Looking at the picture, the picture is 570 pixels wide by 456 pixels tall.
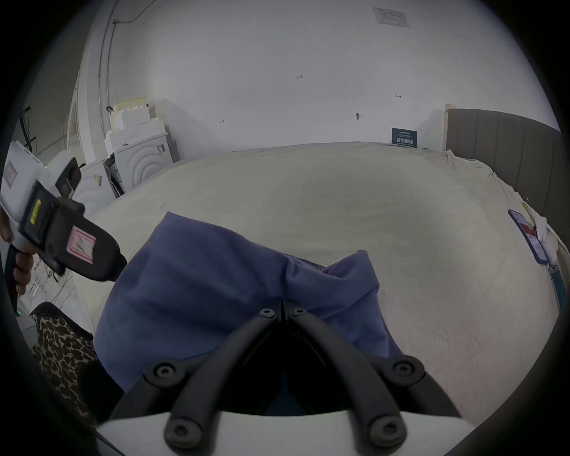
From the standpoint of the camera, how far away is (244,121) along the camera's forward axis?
103.9 cm

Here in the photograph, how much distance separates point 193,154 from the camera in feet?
4.345

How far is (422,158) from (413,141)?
1.687 ft

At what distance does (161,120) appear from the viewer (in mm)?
1092

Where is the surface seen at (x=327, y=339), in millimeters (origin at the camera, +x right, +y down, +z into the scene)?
(18, 48, 61)

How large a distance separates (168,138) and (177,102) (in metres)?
0.372

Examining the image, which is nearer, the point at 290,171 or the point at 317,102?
the point at 290,171

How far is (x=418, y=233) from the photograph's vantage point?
174mm

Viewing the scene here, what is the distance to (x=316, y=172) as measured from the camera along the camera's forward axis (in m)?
0.385

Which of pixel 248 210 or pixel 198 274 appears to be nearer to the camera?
pixel 198 274

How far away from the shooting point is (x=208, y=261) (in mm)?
127

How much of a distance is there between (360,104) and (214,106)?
1058 millimetres

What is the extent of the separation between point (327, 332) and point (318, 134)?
112.0 cm

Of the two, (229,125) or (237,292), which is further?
(229,125)

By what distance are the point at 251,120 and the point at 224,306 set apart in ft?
4.074

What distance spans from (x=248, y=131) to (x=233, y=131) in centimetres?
13.6

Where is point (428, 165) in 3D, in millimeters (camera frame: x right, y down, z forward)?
(461, -202, 387)

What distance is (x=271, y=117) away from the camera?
97.9 centimetres

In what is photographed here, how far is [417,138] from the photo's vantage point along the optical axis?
743 millimetres

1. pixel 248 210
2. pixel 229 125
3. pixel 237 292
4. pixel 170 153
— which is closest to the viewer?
pixel 237 292

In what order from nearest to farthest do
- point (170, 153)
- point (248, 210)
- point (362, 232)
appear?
point (362, 232) → point (248, 210) → point (170, 153)

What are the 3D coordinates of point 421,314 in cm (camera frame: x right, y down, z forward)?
(11.3, 7.2, 9.8)

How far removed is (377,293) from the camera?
0.414 ft
